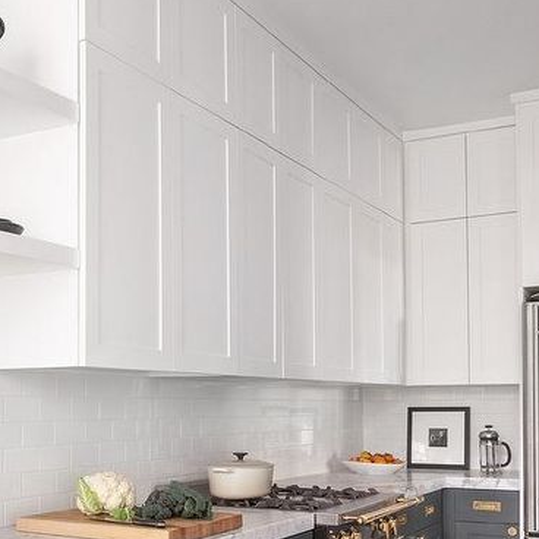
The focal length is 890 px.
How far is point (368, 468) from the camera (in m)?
4.715
